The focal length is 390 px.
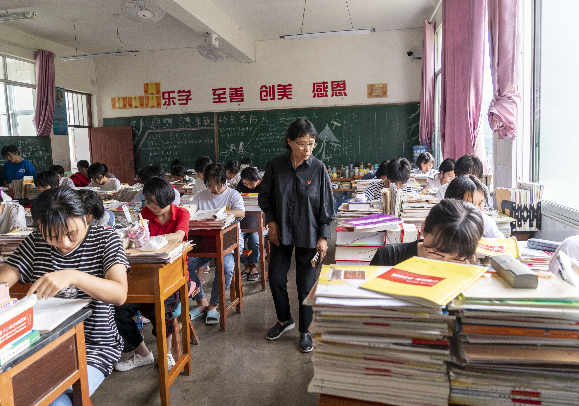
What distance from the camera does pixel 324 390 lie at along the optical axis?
0.80m

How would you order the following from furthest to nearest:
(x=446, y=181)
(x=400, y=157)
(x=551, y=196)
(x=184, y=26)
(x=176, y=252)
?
1. (x=184, y=26)
2. (x=400, y=157)
3. (x=446, y=181)
4. (x=551, y=196)
5. (x=176, y=252)

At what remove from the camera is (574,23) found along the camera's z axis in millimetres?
2320

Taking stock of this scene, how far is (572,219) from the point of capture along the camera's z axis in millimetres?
2209

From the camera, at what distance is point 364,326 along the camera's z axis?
76 centimetres

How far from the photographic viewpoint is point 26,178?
564cm

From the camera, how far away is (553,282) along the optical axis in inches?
30.4

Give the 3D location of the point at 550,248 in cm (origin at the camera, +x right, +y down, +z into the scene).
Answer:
(124, 22, 184)

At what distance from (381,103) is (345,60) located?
106cm

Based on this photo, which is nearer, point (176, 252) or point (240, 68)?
point (176, 252)

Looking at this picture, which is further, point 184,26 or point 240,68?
point 240,68

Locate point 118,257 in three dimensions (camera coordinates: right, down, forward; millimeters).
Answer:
(-642, 205, 1451)

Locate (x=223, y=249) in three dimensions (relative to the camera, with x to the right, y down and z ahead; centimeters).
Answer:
(-45, 32, 267)

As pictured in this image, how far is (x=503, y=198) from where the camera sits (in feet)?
9.18

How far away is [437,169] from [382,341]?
641 cm

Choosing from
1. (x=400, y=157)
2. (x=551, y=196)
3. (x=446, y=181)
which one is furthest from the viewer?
(x=400, y=157)

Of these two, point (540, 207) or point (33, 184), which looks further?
point (33, 184)

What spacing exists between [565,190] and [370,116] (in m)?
5.17

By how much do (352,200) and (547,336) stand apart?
216cm

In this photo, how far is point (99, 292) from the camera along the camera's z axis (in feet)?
4.30

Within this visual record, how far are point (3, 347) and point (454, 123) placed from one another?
4.53 meters

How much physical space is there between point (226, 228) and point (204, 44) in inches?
185

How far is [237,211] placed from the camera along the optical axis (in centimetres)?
310
